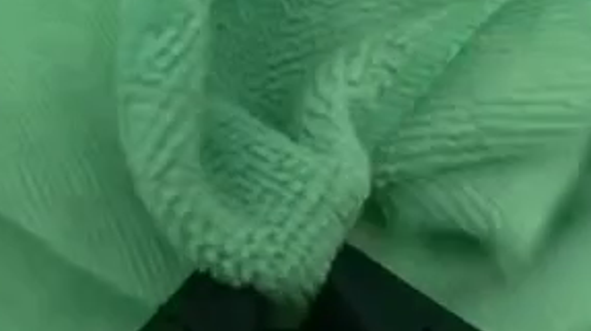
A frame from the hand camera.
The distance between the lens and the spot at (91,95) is eleven centimetres.
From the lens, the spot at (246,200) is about ten centimetres away.
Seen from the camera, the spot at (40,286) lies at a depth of eleven centimetres.
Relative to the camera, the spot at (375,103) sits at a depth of eleven centimetres.
